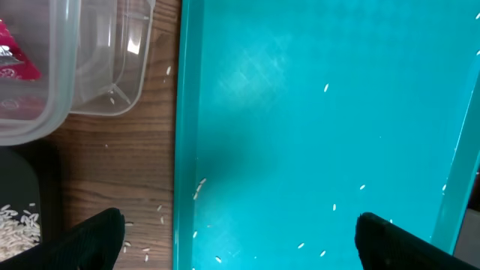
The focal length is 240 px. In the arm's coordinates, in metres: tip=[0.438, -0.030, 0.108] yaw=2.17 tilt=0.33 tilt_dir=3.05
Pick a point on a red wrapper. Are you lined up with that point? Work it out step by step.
Red wrapper: pixel (17, 67)
Where the gripper would land: (211, 149)
Gap right in the image ≈ -0.113 m
Gap up in the image ≈ 0.061 m
Image right, in the arm's axes = (cos(yaw), sin(yaw)) = (cos(2.17), sin(2.17)) = (-0.564, 0.826)
Image up, in the arm's axes = (-sin(yaw), cos(yaw)) = (-0.826, -0.564)
Move = gap right * image right + gap up * image up = -0.113 * (-0.564, 0.826) + 0.061 * (-0.826, -0.564) = (0.013, -0.128) m
New position = tip + move = (0.438, -0.030) + (0.013, -0.128) = (0.451, -0.158) m
Length of the move = sqrt(0.013^2 + (-0.128)^2) = 0.129 m
Lined up (within 0.02 m)? 0.129 >= 0.02, so no
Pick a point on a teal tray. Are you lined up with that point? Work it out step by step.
Teal tray: pixel (328, 104)
Where the gripper would land: (211, 149)
Gap right in the image ≈ 0.104 m
Gap up in the image ≈ 0.037 m
Image right, in the arm's axes = (cos(yaw), sin(yaw)) = (cos(2.17), sin(2.17)) = (-0.564, 0.826)
Image up, in the arm's axes = (-sin(yaw), cos(yaw)) = (-0.826, -0.564)
Move = gap right * image right + gap up * image up = 0.104 * (-0.564, 0.826) + 0.037 * (-0.826, -0.564) = (-0.089, 0.065) m
New position = tip + move = (0.438, -0.030) + (-0.089, 0.065) = (0.349, 0.035) m
Length of the move = sqrt((-0.089)^2 + 0.065^2) = 0.110 m
Lined up (within 0.02 m)? 0.110 >= 0.02, so no
